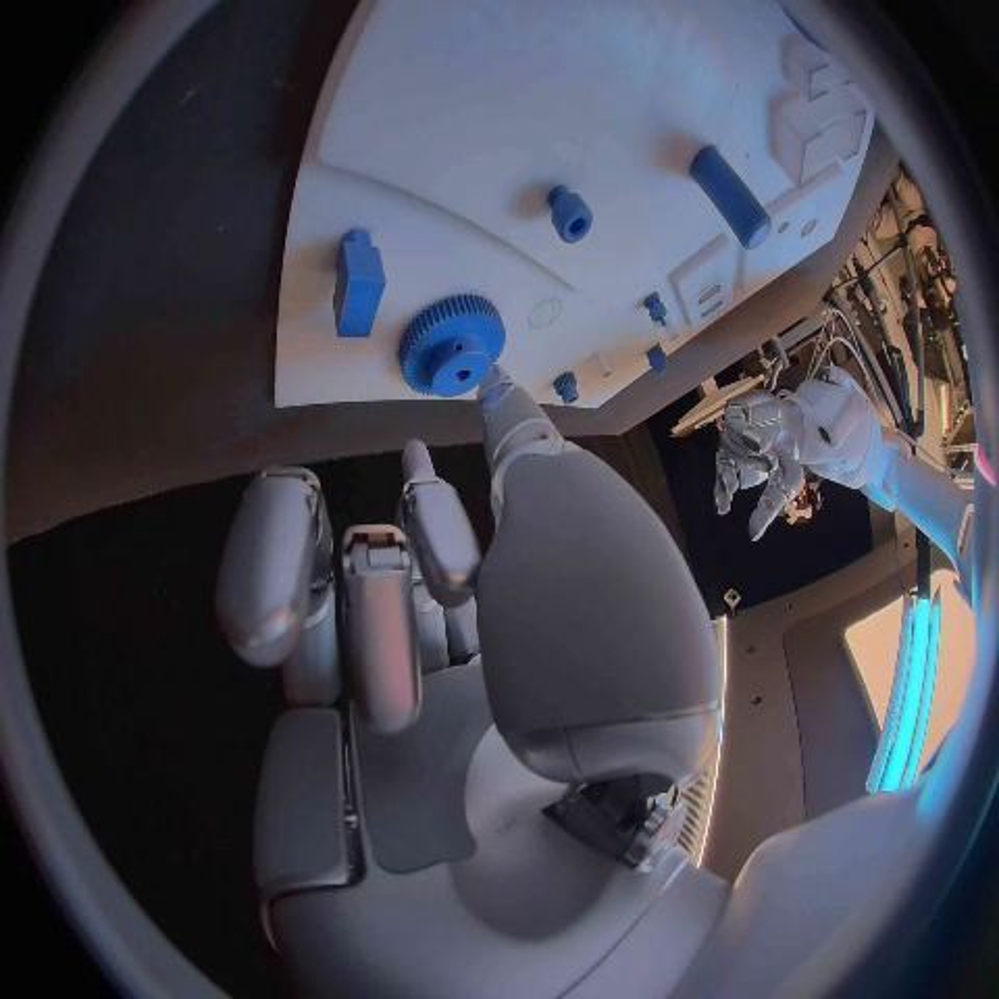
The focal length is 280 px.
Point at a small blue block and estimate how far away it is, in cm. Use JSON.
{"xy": [356, 282], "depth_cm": 6.8}
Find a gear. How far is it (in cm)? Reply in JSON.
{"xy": [450, 344], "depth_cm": 12.8}
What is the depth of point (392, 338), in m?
0.13
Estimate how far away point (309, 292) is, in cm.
8.4
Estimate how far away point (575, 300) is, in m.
0.15
